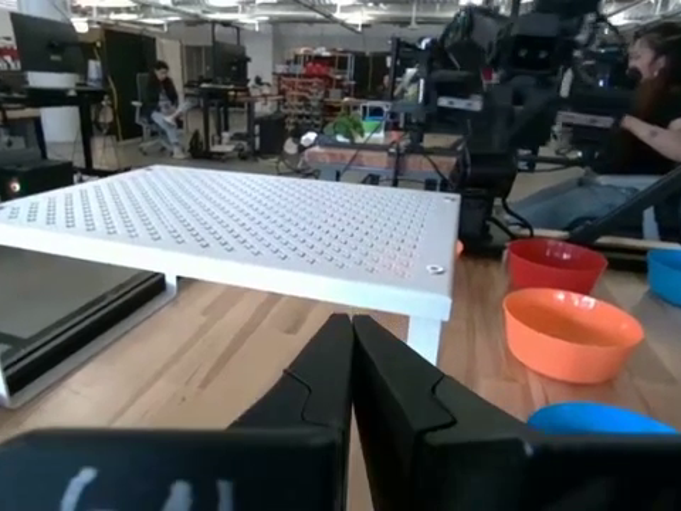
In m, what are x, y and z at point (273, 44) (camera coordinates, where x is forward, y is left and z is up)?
(3.933, 0.586, 1.815)

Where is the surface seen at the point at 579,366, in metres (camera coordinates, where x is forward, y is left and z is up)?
(0.434, -0.220, -0.103)

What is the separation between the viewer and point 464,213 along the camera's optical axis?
0.746 metres

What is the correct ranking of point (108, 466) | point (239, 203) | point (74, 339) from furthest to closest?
point (74, 339), point (239, 203), point (108, 466)

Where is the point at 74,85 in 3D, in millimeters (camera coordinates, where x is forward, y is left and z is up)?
(3609, 2168, 1381)

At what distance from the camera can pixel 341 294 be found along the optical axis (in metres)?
0.240

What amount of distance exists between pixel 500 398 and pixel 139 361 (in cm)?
33.4

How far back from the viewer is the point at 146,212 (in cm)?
33.5

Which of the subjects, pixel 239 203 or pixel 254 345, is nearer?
pixel 239 203

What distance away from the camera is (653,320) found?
585 millimetres

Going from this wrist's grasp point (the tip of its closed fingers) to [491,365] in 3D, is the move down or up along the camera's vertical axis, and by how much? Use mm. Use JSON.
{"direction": "down", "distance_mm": 89}

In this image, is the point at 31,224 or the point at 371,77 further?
the point at 371,77

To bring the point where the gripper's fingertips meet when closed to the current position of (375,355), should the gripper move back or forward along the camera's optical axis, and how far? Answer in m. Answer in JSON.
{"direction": "back", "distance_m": 0.027}

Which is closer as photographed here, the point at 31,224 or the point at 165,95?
the point at 31,224

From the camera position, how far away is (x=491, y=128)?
492mm

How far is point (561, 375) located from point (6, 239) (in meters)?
0.473

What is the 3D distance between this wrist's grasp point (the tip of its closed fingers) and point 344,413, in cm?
4.8

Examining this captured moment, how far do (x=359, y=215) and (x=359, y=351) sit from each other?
0.912 feet

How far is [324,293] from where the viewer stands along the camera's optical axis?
24.2cm

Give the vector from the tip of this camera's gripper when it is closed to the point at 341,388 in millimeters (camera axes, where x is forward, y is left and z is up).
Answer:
(-41, 4, 0)

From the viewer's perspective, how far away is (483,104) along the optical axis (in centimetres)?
49.8

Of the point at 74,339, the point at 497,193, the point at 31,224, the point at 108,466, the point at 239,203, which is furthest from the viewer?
the point at 497,193

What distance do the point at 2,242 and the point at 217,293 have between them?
28.9 cm

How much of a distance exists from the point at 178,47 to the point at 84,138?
3.706 feet

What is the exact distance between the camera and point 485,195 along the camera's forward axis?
0.717 meters

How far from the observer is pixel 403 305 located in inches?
9.14

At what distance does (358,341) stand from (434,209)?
31.3cm
